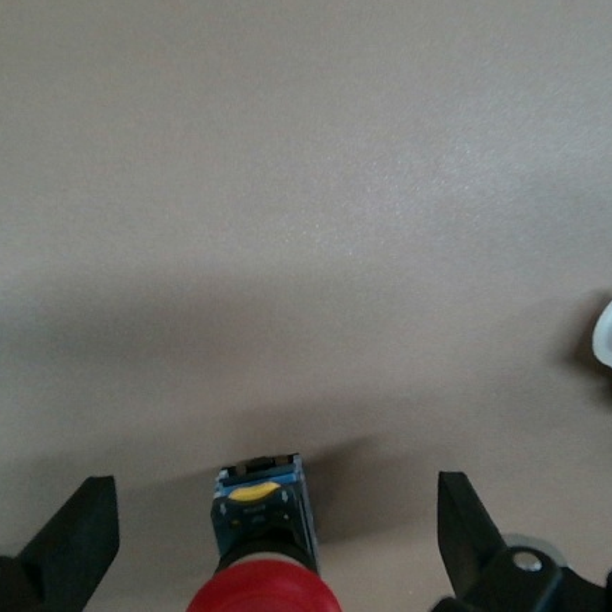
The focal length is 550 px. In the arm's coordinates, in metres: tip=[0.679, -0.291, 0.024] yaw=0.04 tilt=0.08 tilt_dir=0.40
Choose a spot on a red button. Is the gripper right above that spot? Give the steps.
Red button: at (270, 591)
Where the gripper would land: (279, 461)
Offset right in the image ~ -0.002 m
Offset up in the image ~ -0.011 m
Image right, in the arm's axes = (cos(yaw), sin(yaw)) = (cos(0.04), sin(0.04)) = (0.999, 0.040)
Image up, in the arm's axes = (-sin(yaw), cos(yaw)) = (-0.040, 0.999)
Move = offset right * image right + offset up * image up = -0.002 * (0.999, 0.040) + (-0.011) * (-0.040, 0.999) = (-0.002, -0.011) m
Goal = tip + move = (0.679, -0.291) + (-0.002, -0.011) = (0.677, -0.302) m
Distance to move = sqrt((-0.002)**2 + (-0.011)**2) = 0.011 m
Lined up (within 0.02 m)? 0.011 < 0.02, so yes
